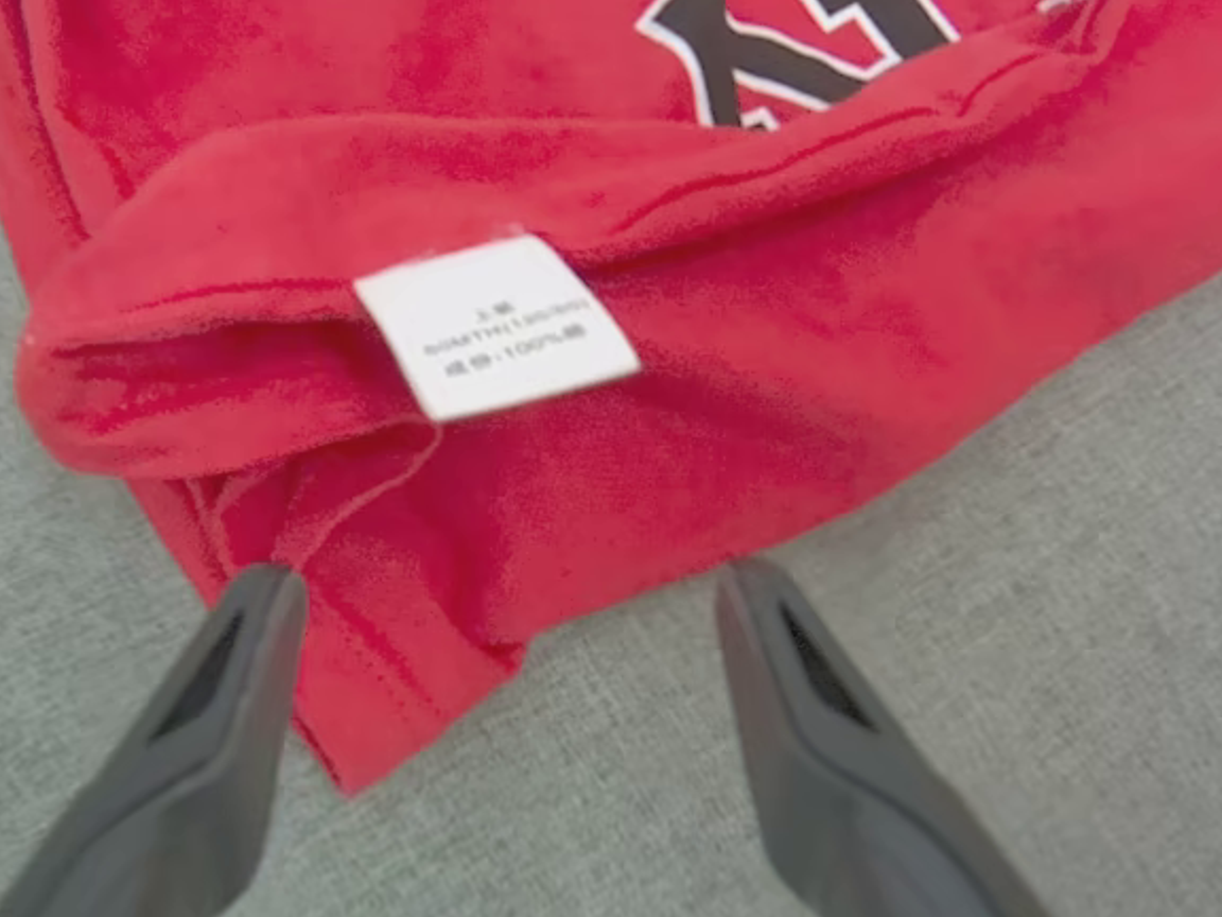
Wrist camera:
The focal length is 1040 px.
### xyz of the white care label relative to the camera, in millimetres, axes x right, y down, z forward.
(1, -22, 130)

